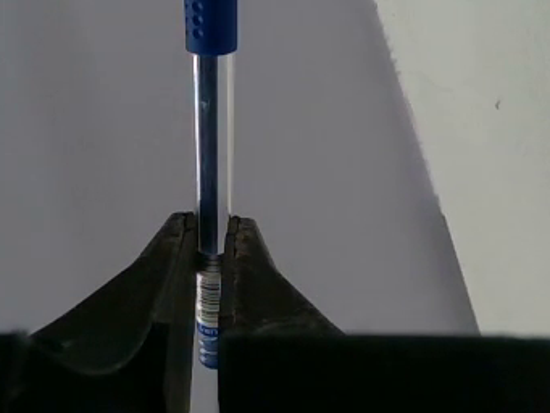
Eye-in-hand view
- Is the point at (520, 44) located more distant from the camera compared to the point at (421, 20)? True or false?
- false
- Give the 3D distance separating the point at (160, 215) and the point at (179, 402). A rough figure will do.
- about 56 centimeters
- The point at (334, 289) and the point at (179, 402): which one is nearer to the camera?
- the point at (179, 402)
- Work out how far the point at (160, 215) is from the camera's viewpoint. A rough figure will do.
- about 65 centimeters
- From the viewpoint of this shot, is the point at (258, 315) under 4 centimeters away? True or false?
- false
